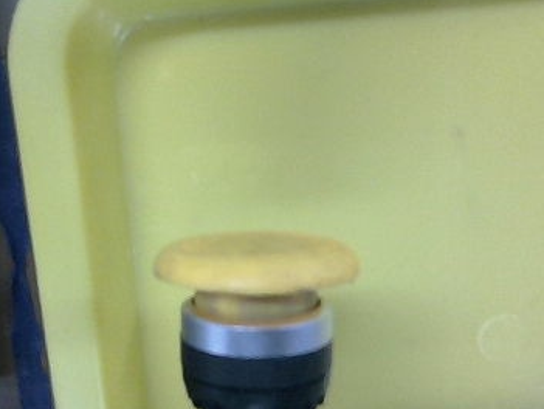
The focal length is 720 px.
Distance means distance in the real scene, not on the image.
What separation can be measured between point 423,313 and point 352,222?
0.125 feet

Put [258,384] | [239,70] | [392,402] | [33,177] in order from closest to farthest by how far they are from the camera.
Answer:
[258,384] < [33,177] < [239,70] < [392,402]

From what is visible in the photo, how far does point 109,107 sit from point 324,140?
65 millimetres

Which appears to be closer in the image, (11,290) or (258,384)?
(258,384)

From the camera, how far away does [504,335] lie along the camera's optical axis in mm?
238

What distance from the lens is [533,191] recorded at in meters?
0.230

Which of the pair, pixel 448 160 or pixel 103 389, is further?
pixel 448 160

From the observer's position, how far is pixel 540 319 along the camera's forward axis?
0.782ft

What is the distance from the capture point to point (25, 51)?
0.585 feet

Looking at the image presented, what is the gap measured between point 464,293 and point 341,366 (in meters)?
0.045

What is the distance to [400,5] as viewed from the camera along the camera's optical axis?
0.213m

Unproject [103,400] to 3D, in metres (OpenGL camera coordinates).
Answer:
(-0.047, -0.055, -0.198)

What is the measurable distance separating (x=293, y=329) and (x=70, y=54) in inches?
3.75

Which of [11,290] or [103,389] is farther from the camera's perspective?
[11,290]

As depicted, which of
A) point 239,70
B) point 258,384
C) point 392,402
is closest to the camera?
point 258,384

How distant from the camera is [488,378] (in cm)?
24.1

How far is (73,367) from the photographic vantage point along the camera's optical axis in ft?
0.639

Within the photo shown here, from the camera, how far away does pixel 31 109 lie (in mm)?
181

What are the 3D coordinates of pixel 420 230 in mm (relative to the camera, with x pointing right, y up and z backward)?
(46, -8, -229)

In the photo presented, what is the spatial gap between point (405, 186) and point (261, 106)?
5.1 centimetres

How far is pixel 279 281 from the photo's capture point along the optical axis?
138 mm

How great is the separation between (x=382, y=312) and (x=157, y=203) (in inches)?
3.11

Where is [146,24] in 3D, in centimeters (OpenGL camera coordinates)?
(-3.5, 5.1, -20.2)
